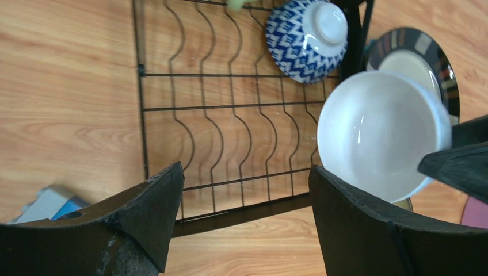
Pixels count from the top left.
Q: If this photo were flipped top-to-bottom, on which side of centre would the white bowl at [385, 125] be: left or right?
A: Right.
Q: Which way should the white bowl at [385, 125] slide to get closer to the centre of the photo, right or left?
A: Left.
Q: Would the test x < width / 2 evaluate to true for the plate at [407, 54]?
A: No.
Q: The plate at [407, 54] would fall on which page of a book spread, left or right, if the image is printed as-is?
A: Right.
